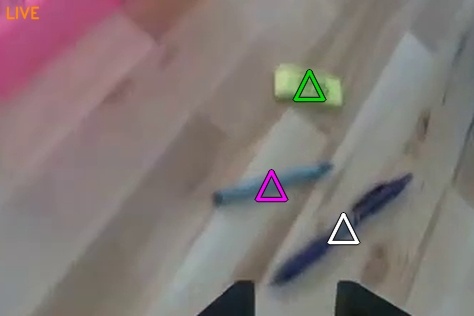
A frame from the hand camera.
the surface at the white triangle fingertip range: 193mm
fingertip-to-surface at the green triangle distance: 242mm
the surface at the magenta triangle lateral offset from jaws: 4mm to the left
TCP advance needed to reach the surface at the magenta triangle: 184mm
